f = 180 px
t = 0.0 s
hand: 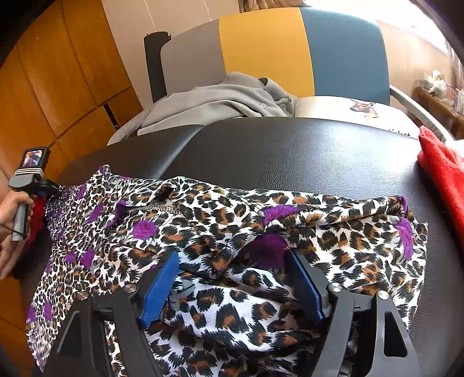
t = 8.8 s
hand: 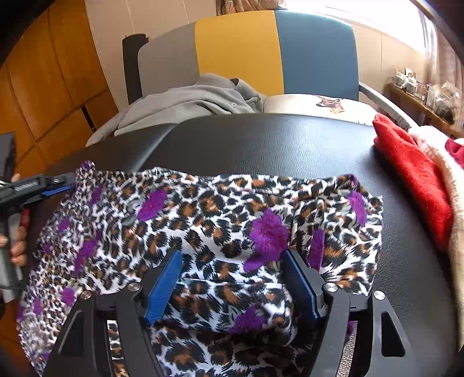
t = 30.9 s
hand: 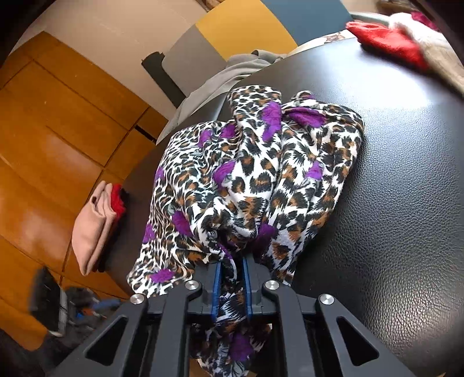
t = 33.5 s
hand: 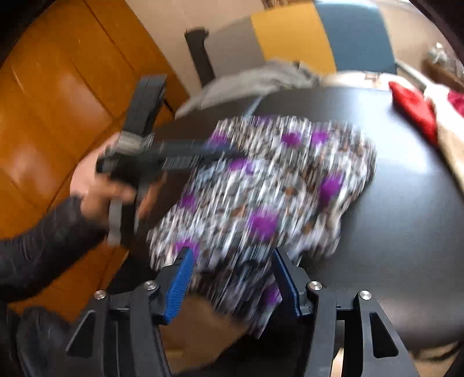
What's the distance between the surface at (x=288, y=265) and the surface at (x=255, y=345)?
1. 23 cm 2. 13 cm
2

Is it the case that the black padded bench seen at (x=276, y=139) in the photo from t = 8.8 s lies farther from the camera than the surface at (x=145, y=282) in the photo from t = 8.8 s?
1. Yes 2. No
1

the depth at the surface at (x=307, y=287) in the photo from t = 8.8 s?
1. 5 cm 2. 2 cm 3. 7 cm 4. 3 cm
3

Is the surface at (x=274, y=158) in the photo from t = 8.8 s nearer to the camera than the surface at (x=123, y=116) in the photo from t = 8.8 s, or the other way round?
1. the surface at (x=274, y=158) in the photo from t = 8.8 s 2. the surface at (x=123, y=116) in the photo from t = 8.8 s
1

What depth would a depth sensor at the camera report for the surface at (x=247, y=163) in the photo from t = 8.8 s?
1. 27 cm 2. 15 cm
1

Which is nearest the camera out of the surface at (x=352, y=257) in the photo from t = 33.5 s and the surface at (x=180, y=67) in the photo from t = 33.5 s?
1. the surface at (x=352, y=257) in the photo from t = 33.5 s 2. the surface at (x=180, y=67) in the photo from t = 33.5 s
1

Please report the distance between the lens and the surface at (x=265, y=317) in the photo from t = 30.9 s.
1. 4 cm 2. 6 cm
2

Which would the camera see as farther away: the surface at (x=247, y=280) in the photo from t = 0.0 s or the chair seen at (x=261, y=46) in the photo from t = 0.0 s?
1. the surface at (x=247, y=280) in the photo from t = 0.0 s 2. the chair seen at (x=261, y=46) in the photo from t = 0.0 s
2

